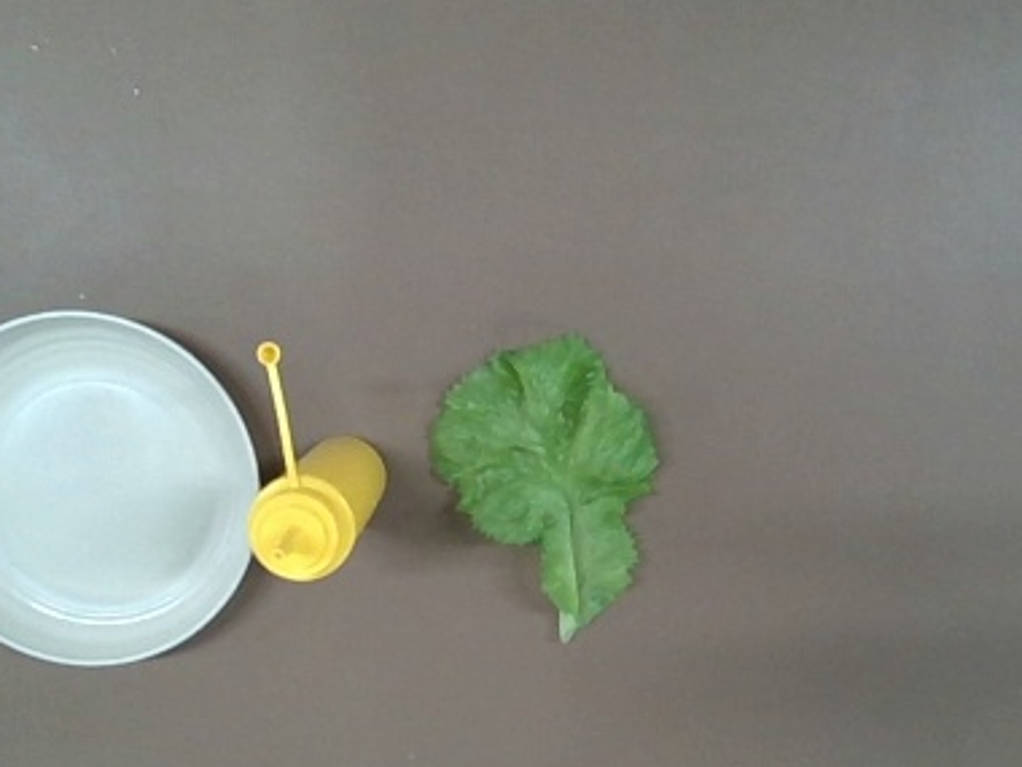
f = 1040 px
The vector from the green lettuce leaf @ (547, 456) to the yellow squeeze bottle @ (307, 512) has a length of 7 inches.
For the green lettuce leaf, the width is 4 inches.
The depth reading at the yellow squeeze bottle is 17 inches.
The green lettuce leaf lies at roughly 23 inches from the camera.
